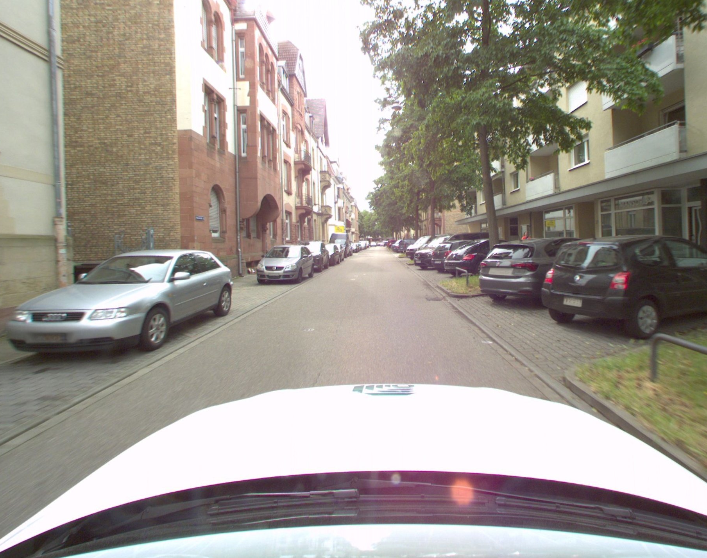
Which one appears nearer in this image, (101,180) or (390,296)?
(390,296)

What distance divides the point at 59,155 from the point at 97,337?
16.4 feet

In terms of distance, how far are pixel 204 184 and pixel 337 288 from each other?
21.7ft

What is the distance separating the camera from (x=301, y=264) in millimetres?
14785

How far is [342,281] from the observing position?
15079 mm

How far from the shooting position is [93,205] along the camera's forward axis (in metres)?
13.9

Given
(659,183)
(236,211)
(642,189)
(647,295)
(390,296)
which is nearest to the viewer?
(647,295)

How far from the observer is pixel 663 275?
5.41m

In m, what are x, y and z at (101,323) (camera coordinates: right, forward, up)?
(-3.21, 5.17, -0.53)

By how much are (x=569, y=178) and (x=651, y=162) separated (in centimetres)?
628

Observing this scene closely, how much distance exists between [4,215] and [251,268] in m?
12.5

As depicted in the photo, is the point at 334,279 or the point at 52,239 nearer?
the point at 52,239

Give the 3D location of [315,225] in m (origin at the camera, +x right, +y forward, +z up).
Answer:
(-3.84, 39.69, 5.61)

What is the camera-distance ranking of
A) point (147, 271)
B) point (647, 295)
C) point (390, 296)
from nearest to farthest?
point (647, 295) → point (147, 271) → point (390, 296)

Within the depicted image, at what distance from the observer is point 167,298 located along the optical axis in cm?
611

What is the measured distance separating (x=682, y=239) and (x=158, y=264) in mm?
9798

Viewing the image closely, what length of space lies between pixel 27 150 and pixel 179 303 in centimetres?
432

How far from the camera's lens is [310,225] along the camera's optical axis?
36719 millimetres

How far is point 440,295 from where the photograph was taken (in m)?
10.6

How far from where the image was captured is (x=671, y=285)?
213 inches

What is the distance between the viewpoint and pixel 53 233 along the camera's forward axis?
26.1 ft

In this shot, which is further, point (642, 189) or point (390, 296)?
point (642, 189)

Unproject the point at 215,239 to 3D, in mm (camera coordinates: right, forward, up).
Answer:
(-5445, 15483, 1596)
